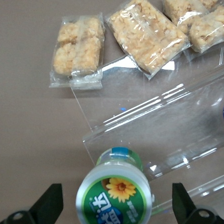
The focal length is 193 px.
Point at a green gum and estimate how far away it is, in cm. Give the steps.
Location: (114, 200)
Opposite edges: (77, 193), (151, 193)
Apparent size = 151 - 77 = 74 px
True size: about 5.2 cm
Distance from the camera = focal length * true size / apparent size = 193 * 5.2 / 74 = 13.6 cm
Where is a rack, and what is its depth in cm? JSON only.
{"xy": [179, 129], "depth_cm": 30.0}
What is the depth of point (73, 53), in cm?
25.6
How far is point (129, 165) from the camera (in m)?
0.145
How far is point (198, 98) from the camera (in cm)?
29.8
